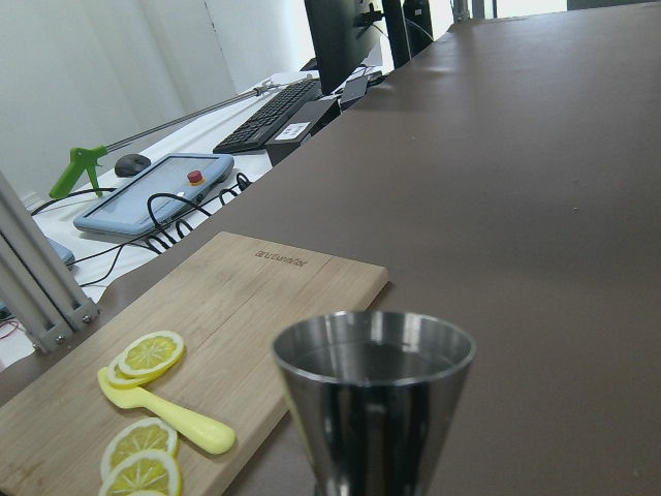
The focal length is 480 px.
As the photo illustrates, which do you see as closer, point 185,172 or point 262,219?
point 262,219

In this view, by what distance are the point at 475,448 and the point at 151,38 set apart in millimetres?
2500

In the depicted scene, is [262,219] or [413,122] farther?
[413,122]

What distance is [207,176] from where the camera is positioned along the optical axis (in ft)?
3.215

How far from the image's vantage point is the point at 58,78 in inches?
87.91

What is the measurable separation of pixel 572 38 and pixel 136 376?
3.266 feet

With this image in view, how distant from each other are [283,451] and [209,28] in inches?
87.54

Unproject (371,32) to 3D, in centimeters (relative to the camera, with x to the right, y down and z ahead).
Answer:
(9.4, -51.0, 112.2)

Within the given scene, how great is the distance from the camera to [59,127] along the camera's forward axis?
2.272 meters

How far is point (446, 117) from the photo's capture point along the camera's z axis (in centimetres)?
77.2

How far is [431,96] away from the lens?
867 mm

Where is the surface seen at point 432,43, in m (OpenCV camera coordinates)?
(0.244, -0.500, 1.161)

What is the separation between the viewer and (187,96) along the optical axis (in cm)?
245.9

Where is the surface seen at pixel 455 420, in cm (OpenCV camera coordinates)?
(8.7, 11.8, 33.5)

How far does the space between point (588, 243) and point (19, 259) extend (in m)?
0.541

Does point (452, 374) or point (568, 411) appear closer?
point (452, 374)

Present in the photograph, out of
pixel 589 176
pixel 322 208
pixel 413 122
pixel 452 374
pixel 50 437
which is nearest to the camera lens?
pixel 452 374

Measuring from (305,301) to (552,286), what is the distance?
0.720 feet

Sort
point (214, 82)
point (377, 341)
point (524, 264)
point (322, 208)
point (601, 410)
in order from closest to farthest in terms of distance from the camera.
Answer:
point (377, 341)
point (601, 410)
point (524, 264)
point (322, 208)
point (214, 82)

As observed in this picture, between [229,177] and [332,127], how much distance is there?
11.84 inches

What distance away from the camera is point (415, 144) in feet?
2.345

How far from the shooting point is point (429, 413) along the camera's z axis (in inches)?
4.15

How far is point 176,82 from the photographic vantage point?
7.958ft
